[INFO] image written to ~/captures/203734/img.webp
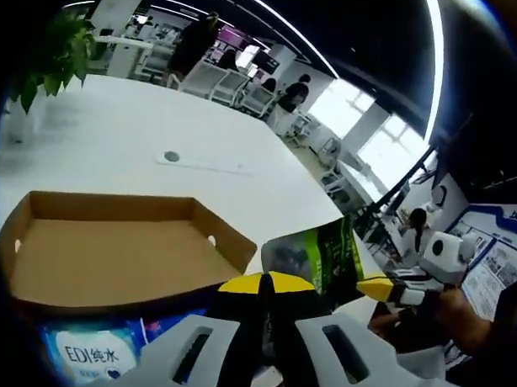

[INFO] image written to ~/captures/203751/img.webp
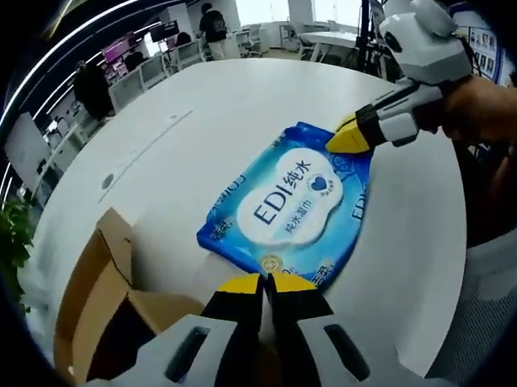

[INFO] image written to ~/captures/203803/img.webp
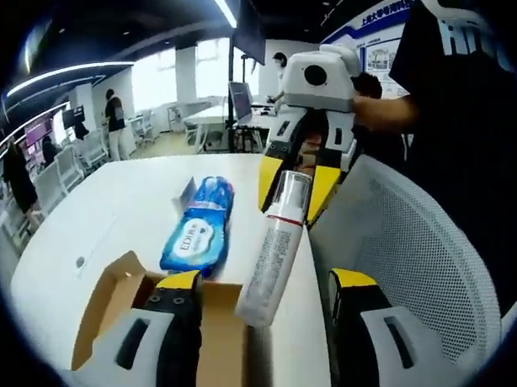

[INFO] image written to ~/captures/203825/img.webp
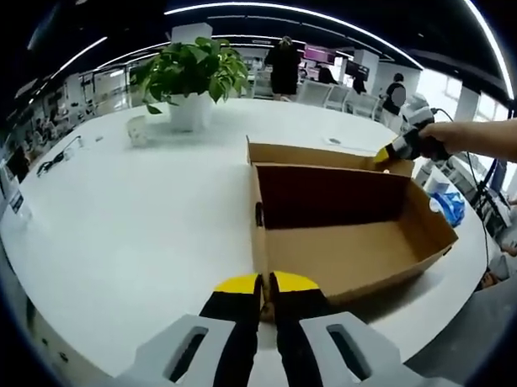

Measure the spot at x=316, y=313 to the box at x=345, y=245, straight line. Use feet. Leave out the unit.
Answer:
0.6
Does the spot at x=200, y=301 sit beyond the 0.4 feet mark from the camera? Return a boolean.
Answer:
True
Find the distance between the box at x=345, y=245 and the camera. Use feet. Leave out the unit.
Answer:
0.7
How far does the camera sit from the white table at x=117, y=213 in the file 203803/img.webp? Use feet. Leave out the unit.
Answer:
1.5
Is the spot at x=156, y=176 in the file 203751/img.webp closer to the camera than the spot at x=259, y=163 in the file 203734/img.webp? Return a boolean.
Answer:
True
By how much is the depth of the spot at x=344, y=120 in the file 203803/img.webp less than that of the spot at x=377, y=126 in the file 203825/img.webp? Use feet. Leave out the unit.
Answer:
2.4
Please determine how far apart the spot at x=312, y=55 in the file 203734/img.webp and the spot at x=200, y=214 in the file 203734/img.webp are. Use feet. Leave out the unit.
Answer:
21.1
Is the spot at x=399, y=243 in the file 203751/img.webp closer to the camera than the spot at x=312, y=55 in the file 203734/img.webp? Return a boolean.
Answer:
True
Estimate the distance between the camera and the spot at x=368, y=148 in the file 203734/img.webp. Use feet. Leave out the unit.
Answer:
13.6
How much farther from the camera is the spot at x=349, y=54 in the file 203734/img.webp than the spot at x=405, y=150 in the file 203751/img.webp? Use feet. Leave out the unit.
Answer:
9.4
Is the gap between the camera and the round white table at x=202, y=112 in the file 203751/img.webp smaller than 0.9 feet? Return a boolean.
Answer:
False
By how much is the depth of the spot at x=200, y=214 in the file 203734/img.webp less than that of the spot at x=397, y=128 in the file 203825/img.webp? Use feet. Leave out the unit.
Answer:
8.7
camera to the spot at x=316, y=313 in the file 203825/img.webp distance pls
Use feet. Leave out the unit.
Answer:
0.2
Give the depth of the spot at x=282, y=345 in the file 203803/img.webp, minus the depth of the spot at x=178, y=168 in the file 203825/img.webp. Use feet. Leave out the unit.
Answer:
-0.5
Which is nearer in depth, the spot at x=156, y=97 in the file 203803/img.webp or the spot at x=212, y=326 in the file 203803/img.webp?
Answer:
spot at x=212, y=326 in the file 203803/img.webp
